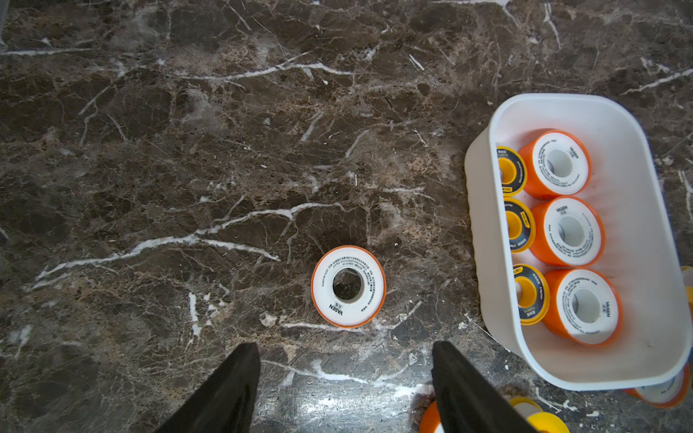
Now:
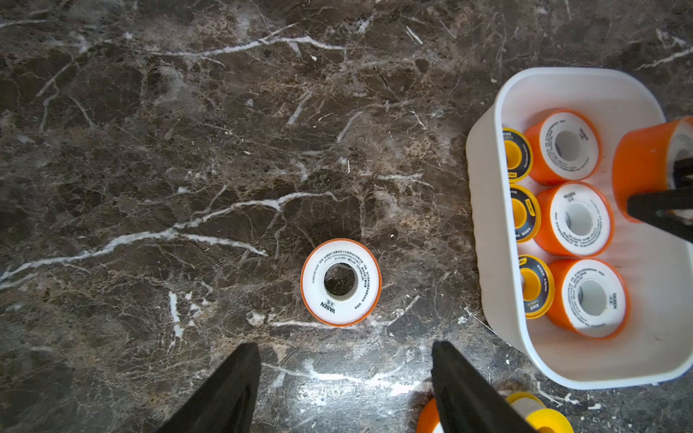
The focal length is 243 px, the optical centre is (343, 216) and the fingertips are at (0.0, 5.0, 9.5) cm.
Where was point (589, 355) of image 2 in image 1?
[584, 361]
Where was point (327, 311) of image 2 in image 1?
[335, 313]
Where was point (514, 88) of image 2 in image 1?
[508, 110]
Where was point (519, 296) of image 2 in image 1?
[514, 301]
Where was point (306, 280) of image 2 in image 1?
[316, 283]
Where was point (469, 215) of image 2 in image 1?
[468, 226]
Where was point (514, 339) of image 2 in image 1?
[511, 343]
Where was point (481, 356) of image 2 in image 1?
[481, 361]
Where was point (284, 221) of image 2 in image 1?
[296, 229]
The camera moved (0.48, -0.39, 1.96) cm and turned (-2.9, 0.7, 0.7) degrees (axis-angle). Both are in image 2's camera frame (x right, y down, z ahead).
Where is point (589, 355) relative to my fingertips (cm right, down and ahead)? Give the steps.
Same point in image 1: (584, 361)
Lens distortion: small
Without the rotation = (584, 361) rotated by (2.9, -0.7, -0.7) degrees = (573, 340)
Shift in x = 573 − 589 = -16 px
Pixels from centre = 573 − 343 = 230 px
Depth = (focal length × move right − pixels from centre × move ahead) ÷ shift = (243 × 0.48 − 230 × 1.96) ÷ (-16) = (116.64 − 450.8) ÷ (-16) = -334.16 ÷ (-16) = 20.9 cm
Right of the camera ≈ 21.3 cm
Down from the camera ≈ 11.3 cm
Offset = (right, down, depth) − fingertips = (21.3, 11.3, 20.9) − (0.0, 5.0, 9.5) = (21.3, 6.3, 11.4) cm
Is that point where the fingertips would close? no
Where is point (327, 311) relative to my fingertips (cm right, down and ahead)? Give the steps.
Same point in image 1: (335, 313)
Lens distortion: small
Without the rotation = (335, 313) rotated by (2.9, -0.7, -0.7) degrees = (333, 299)
Shift in y = 299 − 311 = -12 px
Pixels from centre = 299 − 216 = 83 px
Depth = (focal length × move down − pixels from centre × move ahead) ÷ shift = (243 × (-0.39) − 83 × 1.96) ÷ (-12) = (-94.77 − 162.68) ÷ (-12) = -257.45 ÷ (-12) = 21.5 cm
Right of the camera ≈ -1.4 cm
Down from the camera ≈ 7.9 cm
Offset = (right, down, depth) − fingertips = (-1.4, 7.9, 21.5) − (0.0, 5.0, 9.5) = (-1.4, 2.9, 12.0) cm
Is that point where the fingertips would close? no
